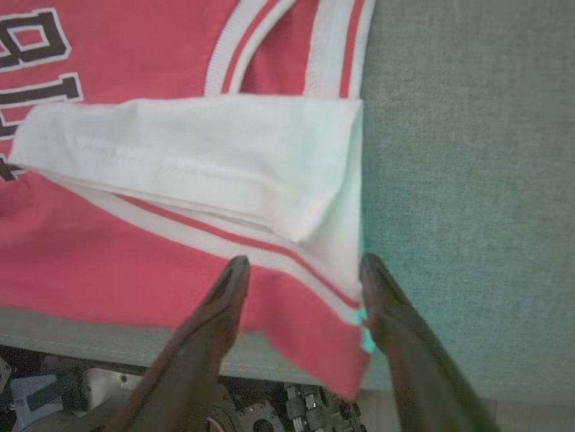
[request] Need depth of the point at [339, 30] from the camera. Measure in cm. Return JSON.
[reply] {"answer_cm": 12.1}
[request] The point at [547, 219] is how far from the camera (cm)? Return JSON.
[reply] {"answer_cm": 11.1}
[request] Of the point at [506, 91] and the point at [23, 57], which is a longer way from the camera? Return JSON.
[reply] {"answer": "point at [23, 57]"}
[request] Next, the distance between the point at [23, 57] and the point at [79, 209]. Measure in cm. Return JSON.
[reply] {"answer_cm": 7.7}
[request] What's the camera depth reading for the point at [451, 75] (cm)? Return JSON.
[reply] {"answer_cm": 11.7}
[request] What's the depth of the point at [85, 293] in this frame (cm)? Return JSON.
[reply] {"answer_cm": 15.7}
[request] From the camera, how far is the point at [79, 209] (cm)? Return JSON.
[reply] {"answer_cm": 13.9}
